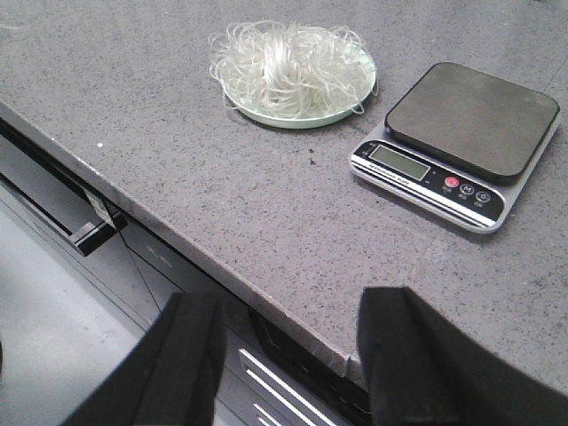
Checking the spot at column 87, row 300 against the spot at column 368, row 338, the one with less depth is the spot at column 368, row 338.
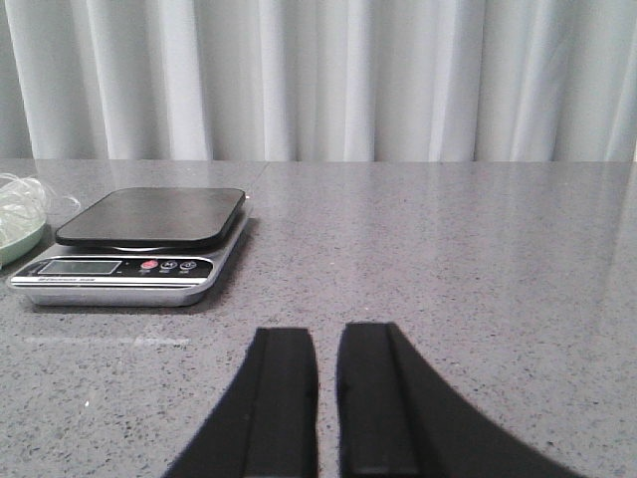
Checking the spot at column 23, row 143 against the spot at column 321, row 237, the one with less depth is the spot at column 321, row 237.
